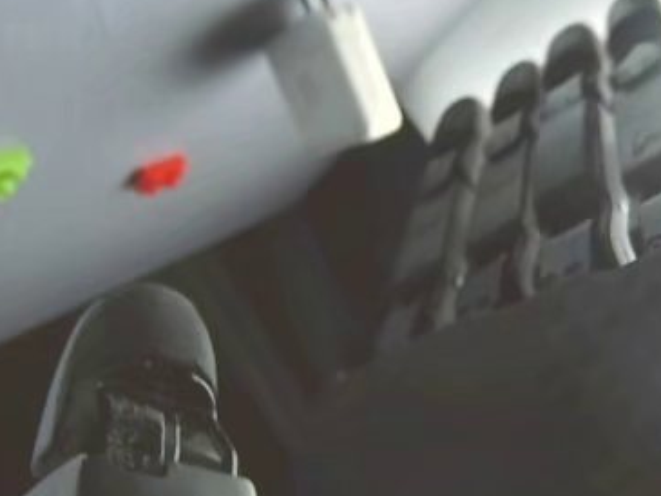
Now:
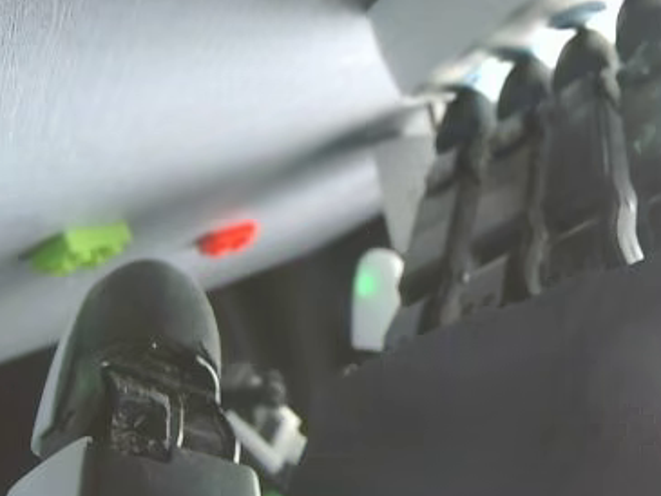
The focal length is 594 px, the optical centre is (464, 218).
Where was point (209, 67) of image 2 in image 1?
out of view
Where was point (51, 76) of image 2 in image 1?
out of view
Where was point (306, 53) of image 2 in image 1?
out of view
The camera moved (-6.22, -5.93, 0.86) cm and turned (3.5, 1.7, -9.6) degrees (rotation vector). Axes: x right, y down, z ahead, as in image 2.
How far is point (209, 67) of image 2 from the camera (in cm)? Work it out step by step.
In image 1: out of view, so can't triangulate
Depth by eye ~ 17.8 cm
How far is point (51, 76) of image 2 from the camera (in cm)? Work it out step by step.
In image 1: out of view, so can't triangulate
Depth by eye ~ 14.7 cm
